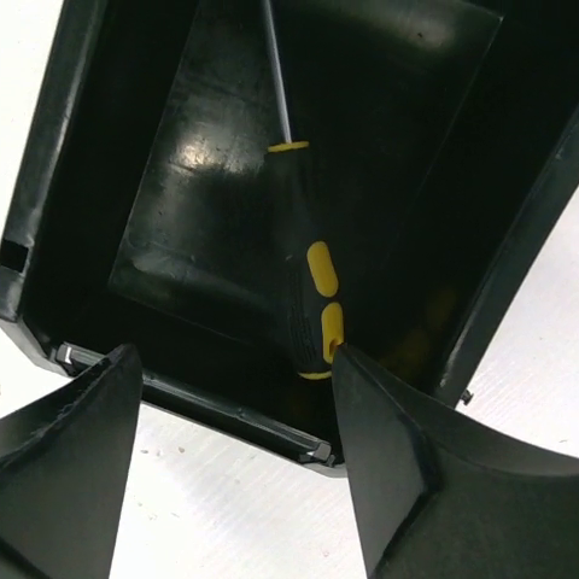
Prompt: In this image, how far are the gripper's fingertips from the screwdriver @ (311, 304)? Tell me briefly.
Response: From the fingertips, the distance to the screwdriver @ (311, 304) comes to 3.2 cm.

